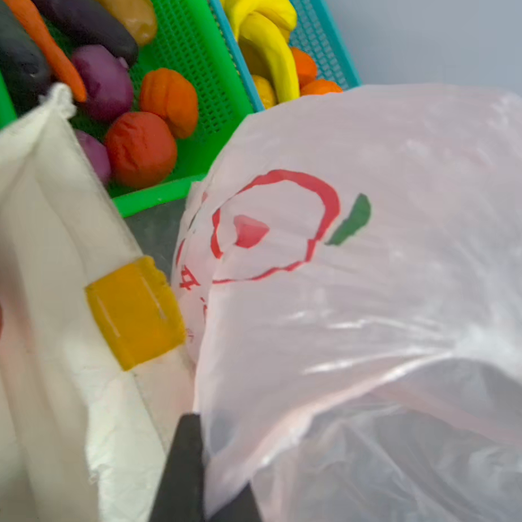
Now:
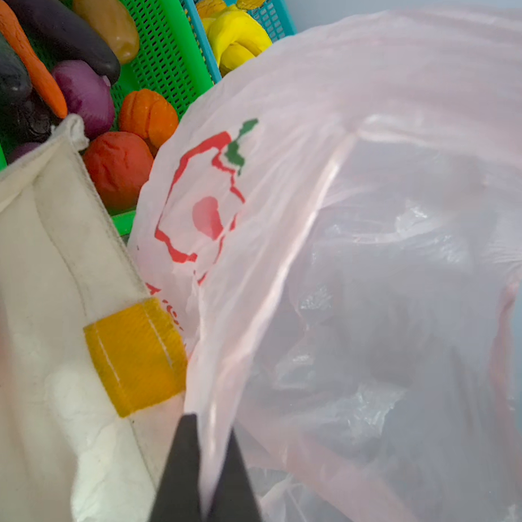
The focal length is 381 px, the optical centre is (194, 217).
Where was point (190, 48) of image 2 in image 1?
[207, 24]
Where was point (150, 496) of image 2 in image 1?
[155, 446]
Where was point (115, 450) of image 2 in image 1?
[121, 403]
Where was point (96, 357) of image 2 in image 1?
[97, 315]
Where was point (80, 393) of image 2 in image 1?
[86, 350]
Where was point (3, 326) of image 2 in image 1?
[21, 292]
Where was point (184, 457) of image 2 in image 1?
on the gripper
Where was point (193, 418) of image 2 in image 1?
on the gripper
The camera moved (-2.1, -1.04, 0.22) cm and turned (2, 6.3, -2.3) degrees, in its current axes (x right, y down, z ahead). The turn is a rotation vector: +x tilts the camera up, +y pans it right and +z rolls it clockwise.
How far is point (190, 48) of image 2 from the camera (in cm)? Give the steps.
Match in image 1: (207, 24)
Lens distortion: small, but non-square pixels can throw off triangulation
Estimated depth ≈ 43.6 cm
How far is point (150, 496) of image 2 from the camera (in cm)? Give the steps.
Match in image 1: (155, 446)
Lens distortion: small, but non-square pixels can throw off triangulation
Estimated depth ≈ 16.5 cm
